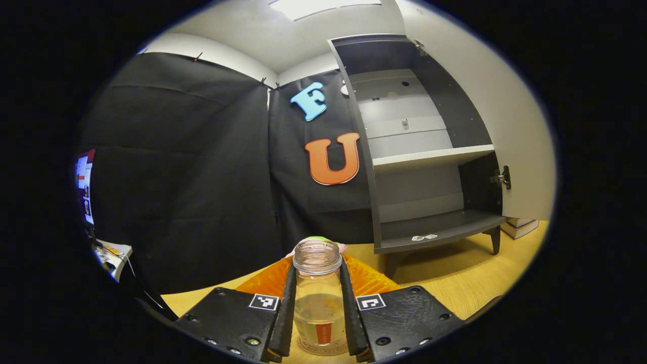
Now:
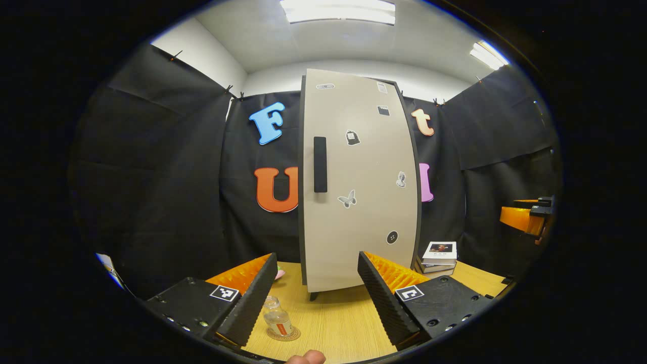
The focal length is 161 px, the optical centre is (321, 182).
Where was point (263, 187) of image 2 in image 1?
[316, 160]
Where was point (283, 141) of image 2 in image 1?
[330, 113]
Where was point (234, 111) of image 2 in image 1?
[274, 100]
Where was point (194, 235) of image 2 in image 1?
[240, 218]
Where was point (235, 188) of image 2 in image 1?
[286, 166]
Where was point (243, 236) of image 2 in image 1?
[297, 218]
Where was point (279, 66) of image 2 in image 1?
[306, 61]
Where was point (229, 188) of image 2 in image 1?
[280, 168]
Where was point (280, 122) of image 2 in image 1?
[322, 98]
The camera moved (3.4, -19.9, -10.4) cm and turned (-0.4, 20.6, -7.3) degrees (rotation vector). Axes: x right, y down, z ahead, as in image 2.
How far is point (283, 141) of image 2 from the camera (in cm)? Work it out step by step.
Same point in image 1: (330, 113)
Lens distortion: too large to triangulate
Depth ≈ 98.7 cm
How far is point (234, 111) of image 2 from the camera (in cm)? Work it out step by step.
Same point in image 1: (274, 100)
Lens distortion: too large to triangulate
Depth ≈ 98.5 cm
